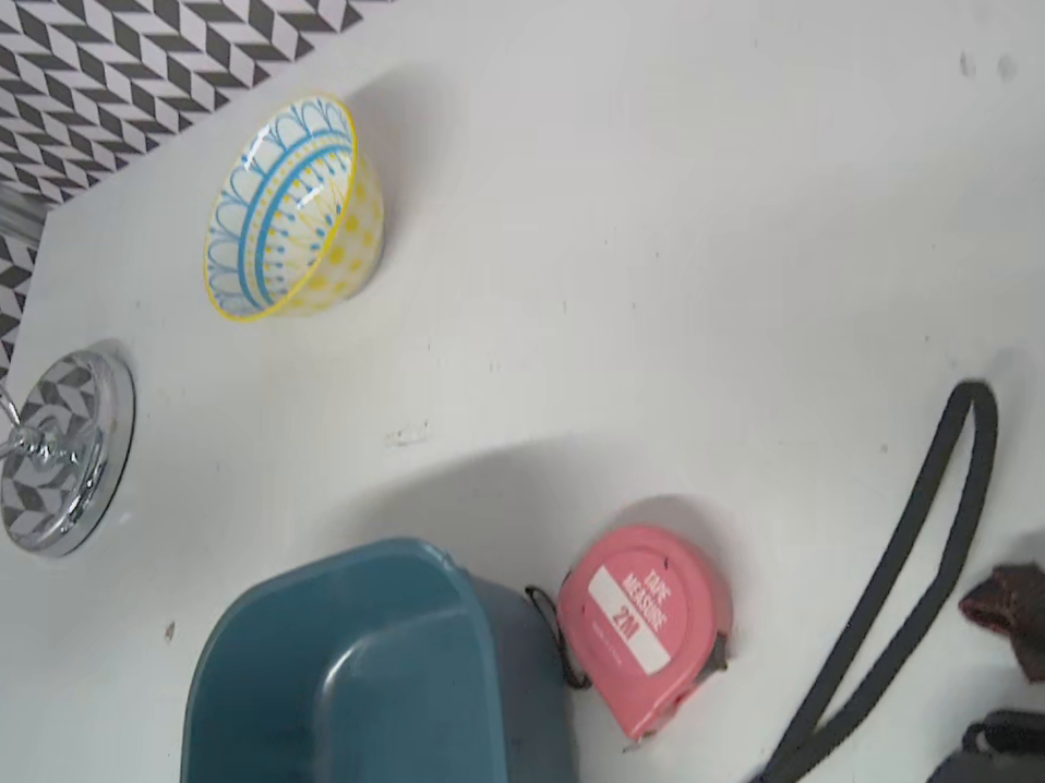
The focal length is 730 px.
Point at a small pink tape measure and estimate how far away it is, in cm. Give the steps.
Position in the image: (647, 599)
Endpoints: (579, 668), (717, 571)
Apparent size = √((717 − 579)² + (668 − 571)²) = 169 px
True size ≈ 5.8 cm
Distance = focal length × true size / apparent size = 730 × 5.8 / 169 = 25.1 cm
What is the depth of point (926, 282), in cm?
24.9
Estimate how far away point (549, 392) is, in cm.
32.2
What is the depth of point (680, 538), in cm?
25.9
